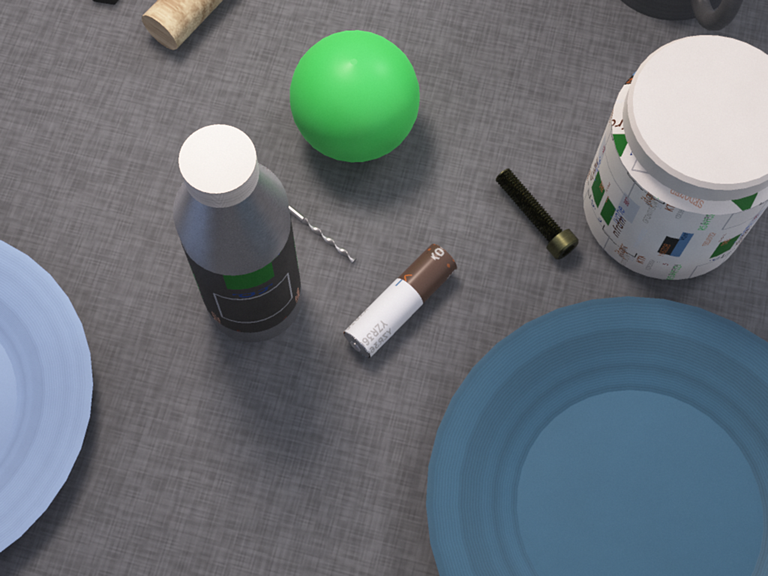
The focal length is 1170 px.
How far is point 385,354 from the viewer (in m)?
0.583

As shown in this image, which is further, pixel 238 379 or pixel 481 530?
pixel 238 379

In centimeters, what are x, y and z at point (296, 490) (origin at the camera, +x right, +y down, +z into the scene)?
(-4.2, 9.7, 55.8)

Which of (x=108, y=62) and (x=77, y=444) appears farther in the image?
(x=108, y=62)

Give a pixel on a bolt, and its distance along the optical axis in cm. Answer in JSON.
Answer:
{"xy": [538, 216], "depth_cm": 59.9}

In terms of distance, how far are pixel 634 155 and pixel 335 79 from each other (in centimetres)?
14.8

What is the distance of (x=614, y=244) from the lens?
585 mm

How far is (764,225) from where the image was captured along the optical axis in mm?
611

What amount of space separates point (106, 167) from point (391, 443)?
213 millimetres

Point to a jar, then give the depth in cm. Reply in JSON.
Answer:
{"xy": [683, 159], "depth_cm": 50.7}

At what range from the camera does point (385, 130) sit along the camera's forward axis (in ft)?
1.892

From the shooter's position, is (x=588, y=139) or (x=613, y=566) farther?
(x=588, y=139)

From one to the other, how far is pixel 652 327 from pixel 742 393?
0.175ft

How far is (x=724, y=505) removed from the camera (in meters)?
0.553

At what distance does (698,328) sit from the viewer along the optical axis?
1.877ft

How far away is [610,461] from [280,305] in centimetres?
17.5

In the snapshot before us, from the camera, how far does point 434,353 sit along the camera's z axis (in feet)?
1.914

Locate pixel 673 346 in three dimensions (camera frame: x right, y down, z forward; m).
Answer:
(0.142, 0.029, 0.573)

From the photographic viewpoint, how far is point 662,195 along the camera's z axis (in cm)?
52.1
